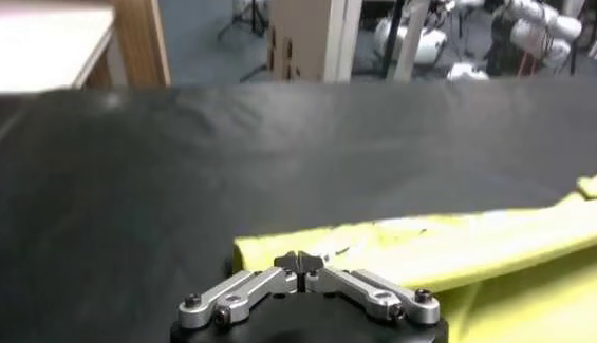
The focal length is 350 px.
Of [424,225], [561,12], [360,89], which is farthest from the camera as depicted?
[561,12]

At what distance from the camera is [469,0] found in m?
2.068

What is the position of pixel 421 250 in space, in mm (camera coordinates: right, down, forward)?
(90, 59, 259)

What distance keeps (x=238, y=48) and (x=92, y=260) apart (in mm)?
2966

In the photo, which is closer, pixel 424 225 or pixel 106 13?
pixel 424 225

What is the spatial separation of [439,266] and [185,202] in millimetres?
238

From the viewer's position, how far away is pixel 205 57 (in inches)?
109.07

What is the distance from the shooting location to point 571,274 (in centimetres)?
30.4

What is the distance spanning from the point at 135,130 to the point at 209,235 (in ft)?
0.691

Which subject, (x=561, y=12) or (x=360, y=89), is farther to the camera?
(x=561, y=12)

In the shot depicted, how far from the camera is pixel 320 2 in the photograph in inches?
46.64

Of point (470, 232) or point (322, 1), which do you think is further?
point (322, 1)

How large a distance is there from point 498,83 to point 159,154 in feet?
1.982

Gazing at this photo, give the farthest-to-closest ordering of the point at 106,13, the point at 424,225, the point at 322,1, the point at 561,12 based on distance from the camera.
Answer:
the point at 561,12 → the point at 322,1 → the point at 106,13 → the point at 424,225

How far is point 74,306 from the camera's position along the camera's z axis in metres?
0.249

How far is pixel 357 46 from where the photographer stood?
3194 mm

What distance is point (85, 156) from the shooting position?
386 mm

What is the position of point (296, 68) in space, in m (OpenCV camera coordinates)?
(-0.011, -0.450, 1.523)

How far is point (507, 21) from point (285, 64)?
4.185ft

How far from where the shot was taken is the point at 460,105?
57.0 centimetres

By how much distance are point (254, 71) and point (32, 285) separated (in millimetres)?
2415

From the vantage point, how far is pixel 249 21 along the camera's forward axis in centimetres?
348.3

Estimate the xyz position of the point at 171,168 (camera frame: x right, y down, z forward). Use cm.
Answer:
(-14.3, -0.3, 38.5)
